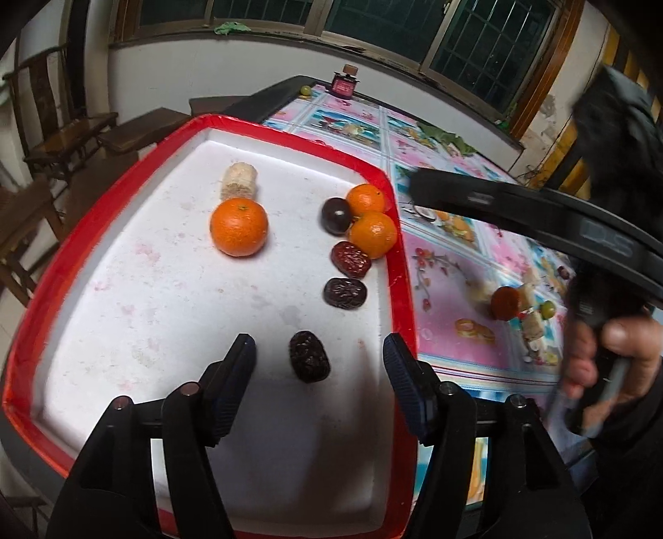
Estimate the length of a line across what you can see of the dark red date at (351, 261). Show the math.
True size ≈ 2.9 cm
Opposite edges: (332, 247), (366, 272)
Size in the image = √((366 - 332)² + (272 - 247)²) = 42 px
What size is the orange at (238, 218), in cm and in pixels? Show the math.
True size ≈ 3.5 cm
Opposite edges: (238, 197), (238, 256)
Size in the image = 256 - 197 = 59 px
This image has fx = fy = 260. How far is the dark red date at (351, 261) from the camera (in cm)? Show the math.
Depth = focal length × true size / size in the image = 260 × 2.9 / 42 = 18.0 cm
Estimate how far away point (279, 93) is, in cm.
42.8
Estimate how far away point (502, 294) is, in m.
0.201
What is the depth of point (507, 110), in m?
1.011
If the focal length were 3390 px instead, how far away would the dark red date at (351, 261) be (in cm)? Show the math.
Depth = focal length × true size / size in the image = 3390 × 2.9 / 42 = 234.1 cm
